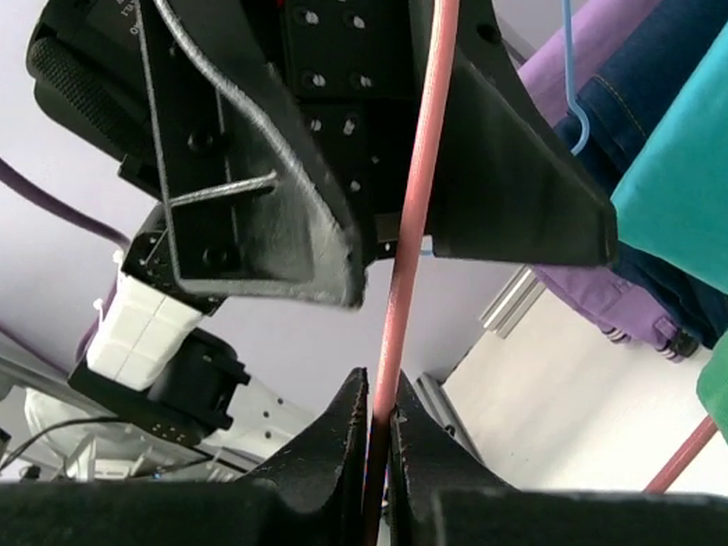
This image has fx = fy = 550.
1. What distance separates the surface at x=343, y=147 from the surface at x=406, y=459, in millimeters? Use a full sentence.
In the real scene, the surface at x=343, y=147 and the surface at x=406, y=459 are separated by 107 mm, point to point.
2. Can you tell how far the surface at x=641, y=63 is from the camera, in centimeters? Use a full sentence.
Looking through the camera, the surface at x=641, y=63 is about 33.0 cm away.
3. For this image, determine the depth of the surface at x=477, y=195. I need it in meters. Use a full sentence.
The surface at x=477, y=195 appears at a camera distance of 0.141 m.
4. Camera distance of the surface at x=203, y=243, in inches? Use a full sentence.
From the viewpoint of this photo, the surface at x=203, y=243 is 5.7 in away.
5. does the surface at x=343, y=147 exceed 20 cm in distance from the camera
nope
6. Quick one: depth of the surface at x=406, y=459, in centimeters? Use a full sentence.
The surface at x=406, y=459 lies at roughly 8.3 cm from the camera.
